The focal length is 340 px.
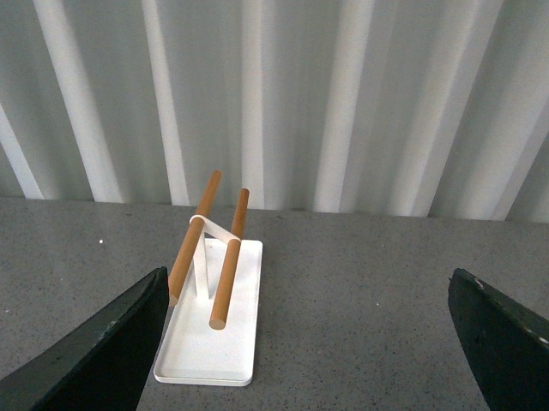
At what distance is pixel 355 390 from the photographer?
369mm

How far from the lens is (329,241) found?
60.3 cm

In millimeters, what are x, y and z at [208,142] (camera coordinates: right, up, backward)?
(-123, 126, -636)

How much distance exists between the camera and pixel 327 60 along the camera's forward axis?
0.549 metres

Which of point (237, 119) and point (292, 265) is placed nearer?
point (292, 265)

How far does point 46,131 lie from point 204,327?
49.1cm

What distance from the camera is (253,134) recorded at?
1.953ft

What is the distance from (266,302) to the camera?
18.56 inches

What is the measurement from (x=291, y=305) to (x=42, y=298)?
13.32 inches

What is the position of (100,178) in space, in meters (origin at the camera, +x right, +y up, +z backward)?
(-0.330, 0.061, -0.648)

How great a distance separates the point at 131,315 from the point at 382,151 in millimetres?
632

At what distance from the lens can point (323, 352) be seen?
407mm

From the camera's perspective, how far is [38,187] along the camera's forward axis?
661 mm

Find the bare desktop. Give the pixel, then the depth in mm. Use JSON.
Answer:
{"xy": [360, 300], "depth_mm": 481}

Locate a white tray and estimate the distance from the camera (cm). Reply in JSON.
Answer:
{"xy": [209, 343], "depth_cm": 41.1}

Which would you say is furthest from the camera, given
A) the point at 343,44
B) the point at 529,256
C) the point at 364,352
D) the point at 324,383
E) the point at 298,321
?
the point at 529,256

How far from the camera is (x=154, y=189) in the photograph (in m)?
0.720

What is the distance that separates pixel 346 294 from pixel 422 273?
0.455ft

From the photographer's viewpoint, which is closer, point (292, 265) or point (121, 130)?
point (292, 265)
